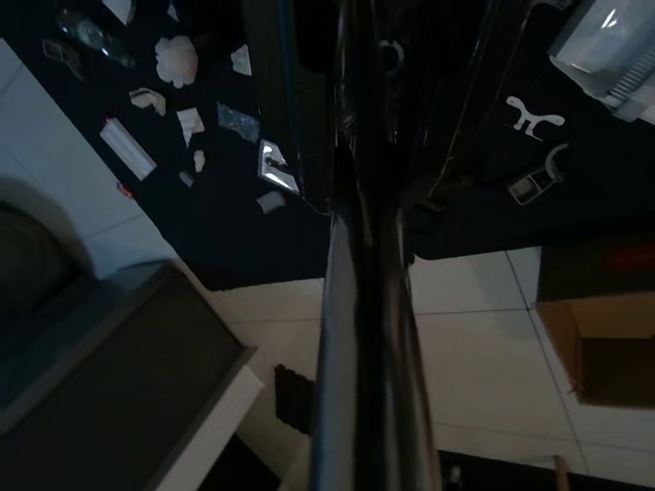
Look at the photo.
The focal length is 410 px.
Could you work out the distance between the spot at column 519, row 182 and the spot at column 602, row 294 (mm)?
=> I'd say 241 millimetres.
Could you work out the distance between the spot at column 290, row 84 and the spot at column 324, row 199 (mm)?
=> I'd say 30 millimetres.
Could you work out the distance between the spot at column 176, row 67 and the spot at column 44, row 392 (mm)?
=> I'd say 976 millimetres.
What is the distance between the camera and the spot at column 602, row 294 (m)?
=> Around 0.661 metres.
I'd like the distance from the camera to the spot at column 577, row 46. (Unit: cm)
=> Depth: 61.3 centimetres.
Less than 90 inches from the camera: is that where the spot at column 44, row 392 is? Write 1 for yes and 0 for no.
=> 1
